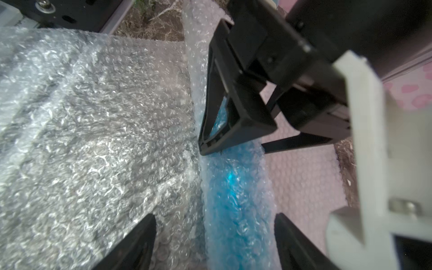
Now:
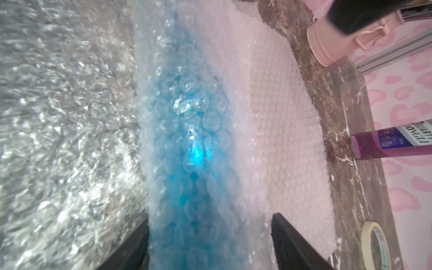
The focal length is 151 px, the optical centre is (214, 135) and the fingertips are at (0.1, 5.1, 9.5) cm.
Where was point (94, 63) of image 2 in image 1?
[169, 100]
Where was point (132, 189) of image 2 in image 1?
[194, 180]
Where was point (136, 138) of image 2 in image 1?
[194, 147]
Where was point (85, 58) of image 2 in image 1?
[165, 98]
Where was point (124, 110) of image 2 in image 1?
[186, 129]
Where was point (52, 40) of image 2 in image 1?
[149, 89]
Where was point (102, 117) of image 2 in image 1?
[174, 134]
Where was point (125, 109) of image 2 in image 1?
[186, 128]
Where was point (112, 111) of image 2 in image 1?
[179, 129]
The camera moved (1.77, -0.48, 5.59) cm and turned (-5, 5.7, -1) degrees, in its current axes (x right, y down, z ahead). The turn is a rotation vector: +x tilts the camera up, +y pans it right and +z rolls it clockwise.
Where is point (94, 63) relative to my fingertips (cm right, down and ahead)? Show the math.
Match in image 1: (169, 100)
Lens distortion: small
Corrected for the turn = (169, 100) rotated by (5, -5.7, 1) degrees = (151, 83)
Shift in x = 151 − 94 = 57 px
Pixels from centre = 151 − 214 = -63 px
Depth = (focal length × move right − pixels from centre × move ahead) ÷ shift = (151 × 1.77 − (-63) × 5.59) ÷ 57 = (267.27 − (-352.17)) ÷ 57 = 619.44 ÷ 57 = 10.9 cm
Right of the camera ≈ -8.7 cm
Down from the camera ≈ -4.8 cm
Offset = (right, down, depth) − fingertips = (-8.7, -4.8, 10.9) − (0.1, 5.1, 9.5) = (-8.8, -9.9, 1.4) cm
Between the fingers? no
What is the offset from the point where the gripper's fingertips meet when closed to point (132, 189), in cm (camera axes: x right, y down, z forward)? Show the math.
Match in image 1: (194, 180)
Lens distortion: small
Corrected for the turn = (194, 180) rotated by (5, -5.7, 1) degrees = (178, 166)
Shift in x = 178 − 132 = 46 px
Pixels from centre = 178 − 214 = -36 px
Depth = (focal length × move right − pixels from centre × move ahead) ÷ shift = (151 × 1.77 − (-36) × 5.59) ÷ 46 = (267.27 − (-201.24)) ÷ 46 = 468.51 ÷ 46 = 10.2 cm
Right of the camera ≈ -5.5 cm
Down from the camera ≈ 3.4 cm
Offset = (right, down, depth) − fingertips = (-5.5, 3.4, 10.2) − (0.1, 5.1, 9.5) = (-5.6, -1.7, 0.7) cm
Between the fingers? no
